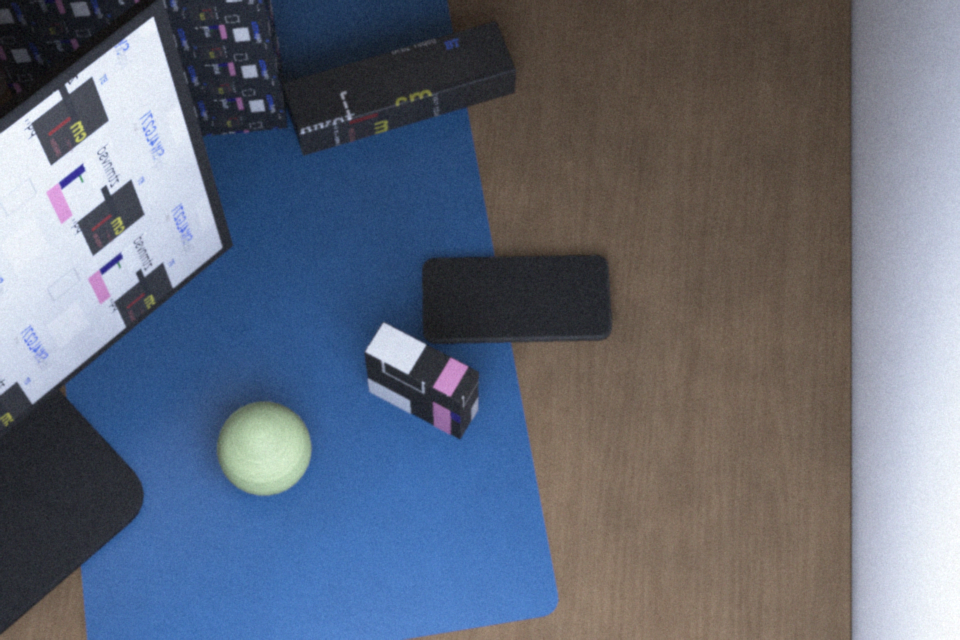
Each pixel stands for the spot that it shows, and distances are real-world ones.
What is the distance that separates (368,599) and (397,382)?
0.508ft

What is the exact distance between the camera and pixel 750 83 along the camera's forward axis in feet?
4.67

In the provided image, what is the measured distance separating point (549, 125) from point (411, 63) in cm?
12.0

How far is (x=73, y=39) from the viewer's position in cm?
124.7

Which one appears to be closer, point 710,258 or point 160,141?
point 160,141

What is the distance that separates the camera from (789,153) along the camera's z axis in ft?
4.59

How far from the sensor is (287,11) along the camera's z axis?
56.77 inches

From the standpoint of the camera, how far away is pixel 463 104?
1403 mm

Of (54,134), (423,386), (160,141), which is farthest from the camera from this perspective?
(423,386)

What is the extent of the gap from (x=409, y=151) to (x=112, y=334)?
29.4cm

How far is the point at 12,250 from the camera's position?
1.05 metres

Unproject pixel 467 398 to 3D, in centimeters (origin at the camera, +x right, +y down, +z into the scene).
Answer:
(-0.9, 5.5, 124.8)

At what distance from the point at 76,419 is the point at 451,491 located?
278 mm

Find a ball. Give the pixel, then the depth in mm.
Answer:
[264, 448], 1234 mm

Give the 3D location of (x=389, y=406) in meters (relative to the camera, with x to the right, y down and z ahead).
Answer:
(-0.067, 0.064, 1.315)

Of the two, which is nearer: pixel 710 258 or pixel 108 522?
pixel 108 522

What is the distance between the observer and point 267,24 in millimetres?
1259

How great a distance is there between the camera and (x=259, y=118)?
54.38 inches
